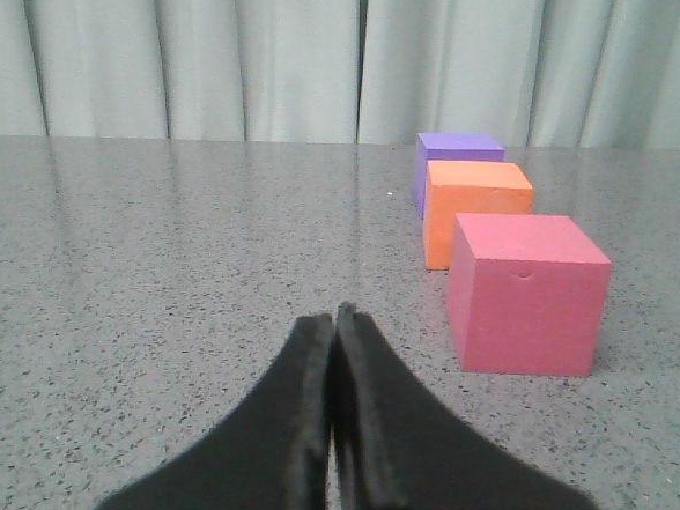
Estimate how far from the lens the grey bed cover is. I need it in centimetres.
I don't see the grey bed cover anywhere in the frame.
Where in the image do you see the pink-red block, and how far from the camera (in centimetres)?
(x=529, y=294), 26.2 cm
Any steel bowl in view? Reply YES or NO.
NO
